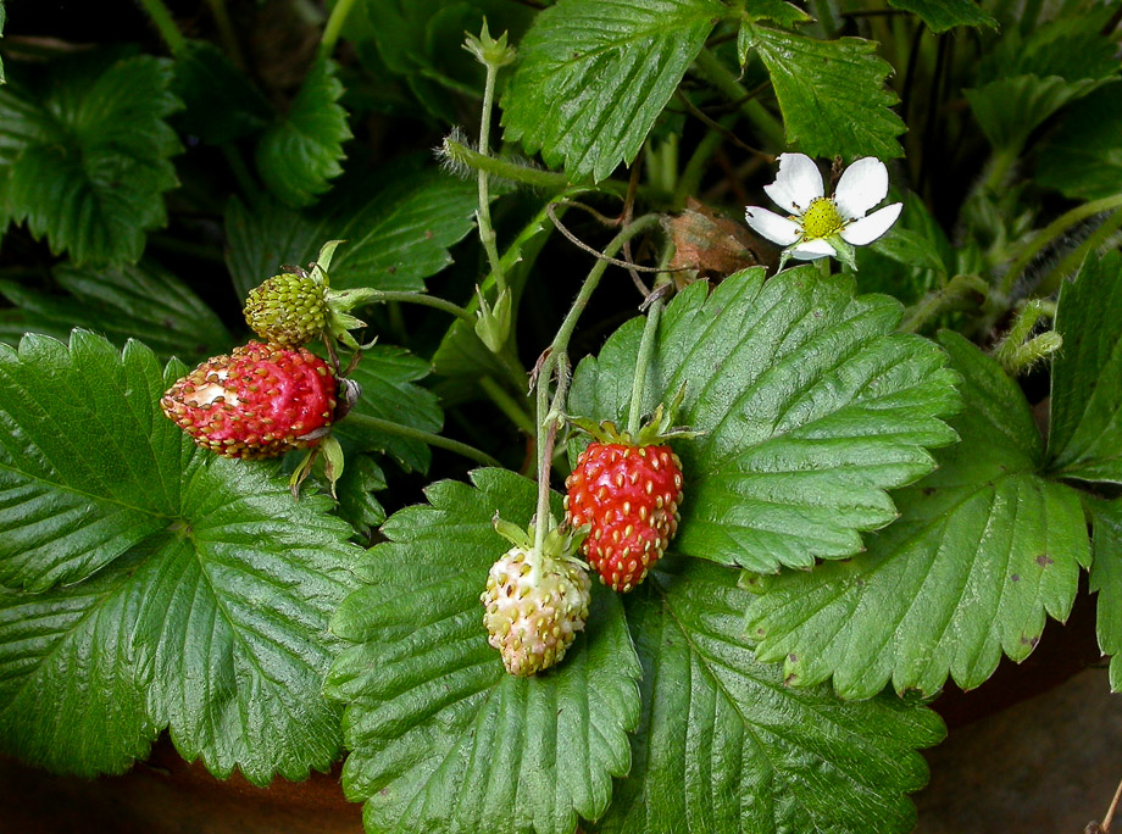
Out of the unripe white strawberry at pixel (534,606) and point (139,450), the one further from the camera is point (139,450).
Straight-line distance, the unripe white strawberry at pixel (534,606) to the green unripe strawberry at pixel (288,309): 4.2 centimeters.
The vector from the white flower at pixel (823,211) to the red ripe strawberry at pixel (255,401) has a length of 6.7 centimeters.
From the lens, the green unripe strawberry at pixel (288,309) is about 16.4 centimeters away.
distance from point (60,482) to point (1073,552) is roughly 11.3 centimeters
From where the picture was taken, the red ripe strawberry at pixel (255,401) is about 15.9 centimeters away.
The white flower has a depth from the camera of 17.5 centimeters.
